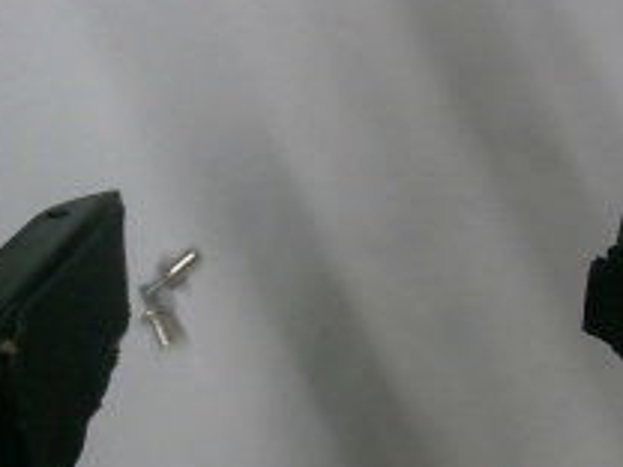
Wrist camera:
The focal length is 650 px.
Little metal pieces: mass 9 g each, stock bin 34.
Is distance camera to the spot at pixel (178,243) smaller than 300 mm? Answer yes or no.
yes
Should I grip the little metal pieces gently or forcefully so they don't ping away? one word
Gently
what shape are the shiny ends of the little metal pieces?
Short cylinders
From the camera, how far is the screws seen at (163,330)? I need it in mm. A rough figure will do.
About 185 mm from the camera.
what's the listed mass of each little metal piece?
Each one is listed at 9 g.
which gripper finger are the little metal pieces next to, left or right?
They're next to the left gripper finger.
